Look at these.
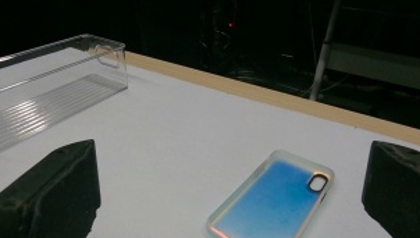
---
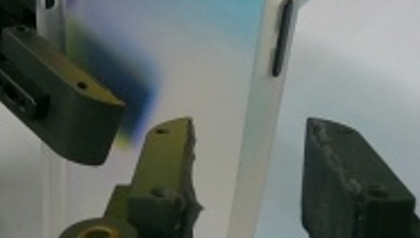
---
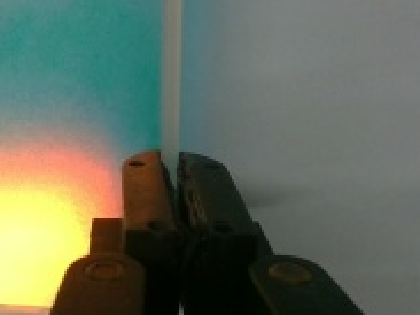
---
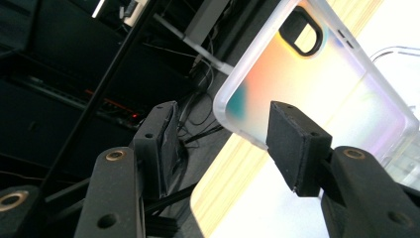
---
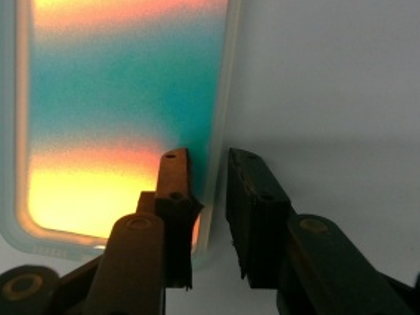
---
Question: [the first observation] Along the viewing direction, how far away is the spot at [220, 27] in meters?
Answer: About 2.01 metres

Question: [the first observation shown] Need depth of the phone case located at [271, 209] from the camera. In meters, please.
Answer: About 0.29 metres

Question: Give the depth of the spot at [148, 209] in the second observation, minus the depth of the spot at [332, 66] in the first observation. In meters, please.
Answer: -1.58 metres

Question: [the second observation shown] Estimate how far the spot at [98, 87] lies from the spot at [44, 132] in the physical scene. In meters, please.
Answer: About 0.02 metres

